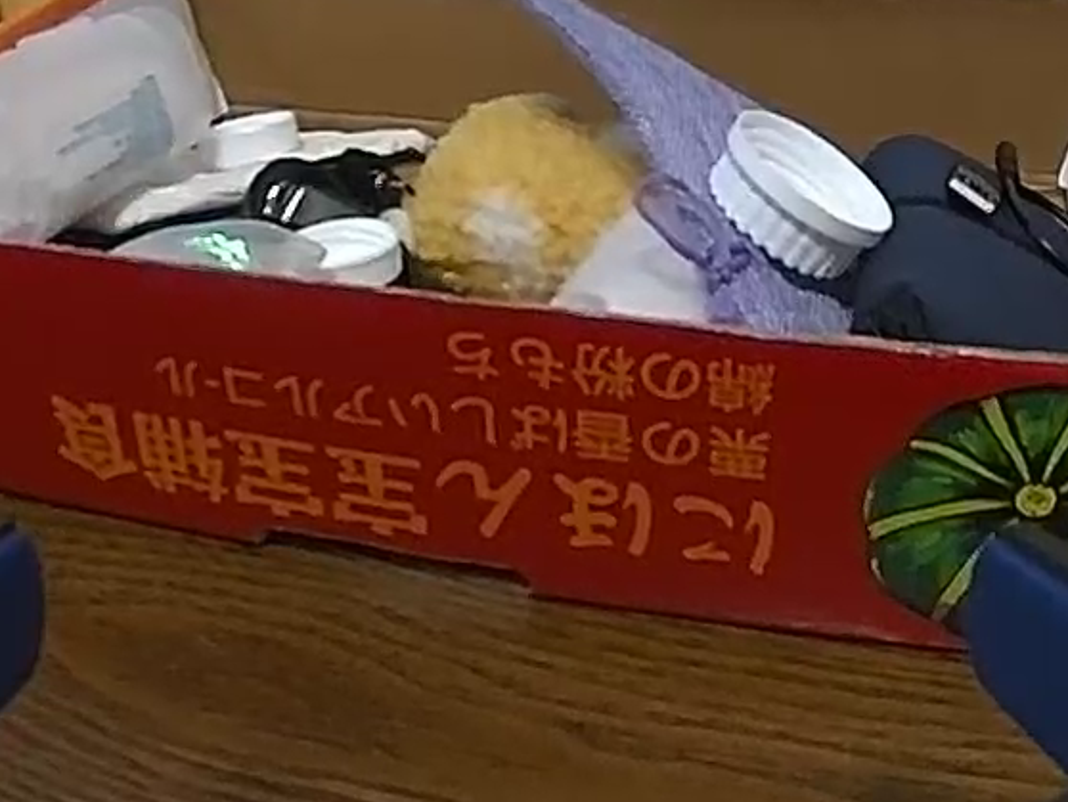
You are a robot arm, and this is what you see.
**Not the length, the width: how wide is the white-capped jar seen at [795, 188]?
(A) 22.8 centimeters
(B) 7.0 centimeters
(C) 12.7 centimeters
(D) 3.9 centimeters**
D

**Ranking the yellow fluffy ball seen at [517, 169] and the white-capped jar seen at [795, 188] by distance from the camera, which comes out farther?
(A) the white-capped jar
(B) the yellow fluffy ball**
B

**How far is the purple cloth seen at [642, 83] from me, looking through this camera?
(A) 17.0 centimeters
(B) 32.8 centimeters**
B

**At what distance from the camera does the dark blue pouch seen at [986, 255] appear?
(A) 17.5 centimeters
(B) 29.8 centimeters
(C) 10.2 centimeters**
B

**What is the direct line distance between the red cardboard box seen at [508, 466] and the white-capped jar seen at [795, 188]?
(A) 4.0 centimeters
(B) 8.5 centimeters**
B

